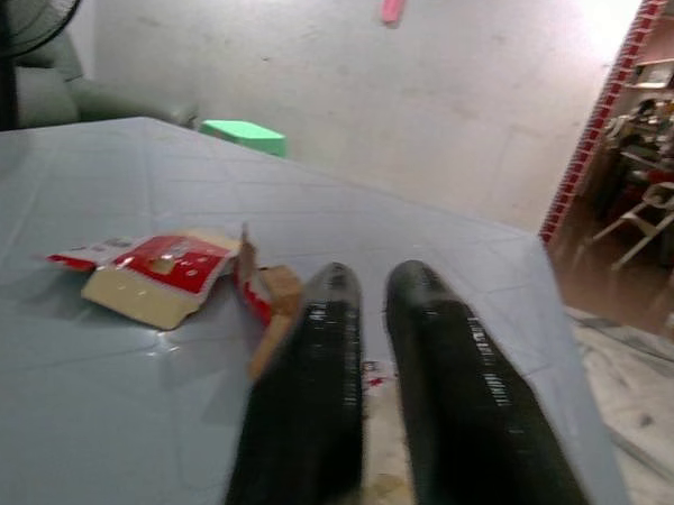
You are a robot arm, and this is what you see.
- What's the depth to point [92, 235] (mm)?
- 412 millimeters, roughly.
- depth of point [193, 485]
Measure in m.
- Close to 0.216 meters.
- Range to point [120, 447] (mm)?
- Looks like 225 millimeters.
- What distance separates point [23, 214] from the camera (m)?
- Close to 0.418 meters.
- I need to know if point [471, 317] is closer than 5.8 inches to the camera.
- yes
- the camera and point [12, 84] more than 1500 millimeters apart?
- no
